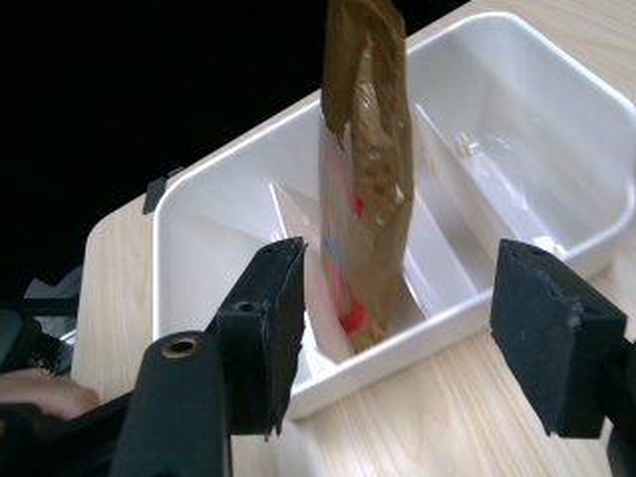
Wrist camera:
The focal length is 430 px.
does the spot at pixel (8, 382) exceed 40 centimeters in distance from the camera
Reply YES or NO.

NO

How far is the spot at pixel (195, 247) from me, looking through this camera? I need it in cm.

28.1

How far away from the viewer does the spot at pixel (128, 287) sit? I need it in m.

0.396

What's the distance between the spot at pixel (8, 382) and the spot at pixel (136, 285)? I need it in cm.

19.4

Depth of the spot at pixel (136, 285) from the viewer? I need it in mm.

392

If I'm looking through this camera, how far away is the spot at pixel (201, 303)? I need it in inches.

10.1

